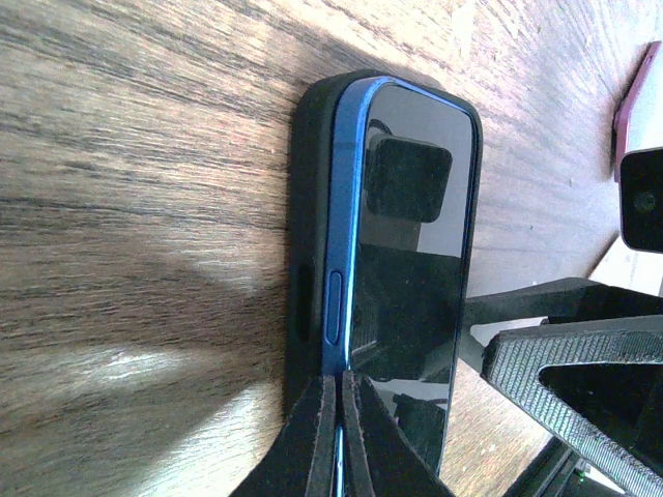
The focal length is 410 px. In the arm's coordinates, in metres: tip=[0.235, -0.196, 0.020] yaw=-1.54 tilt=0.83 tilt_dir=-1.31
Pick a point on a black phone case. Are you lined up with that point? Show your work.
Black phone case: at (312, 134)
Where the gripper would land, going straight down: (295, 375)
Gap right in the image ≈ 0.004 m
Gap up in the image ≈ 0.060 m
Image right, in the arm's axes = (cos(yaw), sin(yaw)) = (cos(-1.54), sin(-1.54)) = (0.031, -1.000)
Image up, in the arm's axes = (-sin(yaw), cos(yaw)) = (1.000, 0.031)
Move = gap right * image right + gap up * image up = 0.004 * (0.031, -1.000) + 0.060 * (1.000, 0.031) = (0.060, -0.002) m
Goal = tip + move = (0.235, -0.196) + (0.060, -0.002) = (0.295, -0.198) m
Length of the move = sqrt(0.060^2 + (-0.002)^2) = 0.060 m
Lined up (within 0.02 m)? 0.060 >= 0.02, so no
